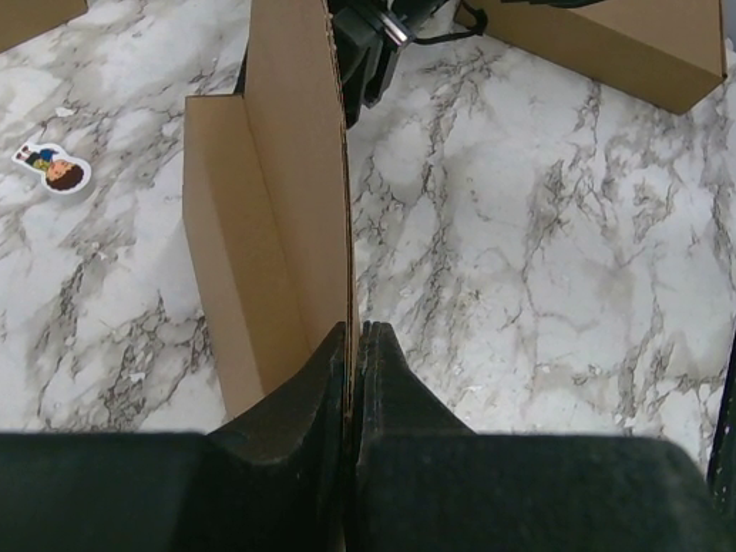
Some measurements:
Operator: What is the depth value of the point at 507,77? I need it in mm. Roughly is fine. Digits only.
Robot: 527
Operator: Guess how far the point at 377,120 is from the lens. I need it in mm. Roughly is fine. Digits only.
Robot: 472
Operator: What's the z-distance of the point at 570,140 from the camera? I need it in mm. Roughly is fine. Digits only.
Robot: 518
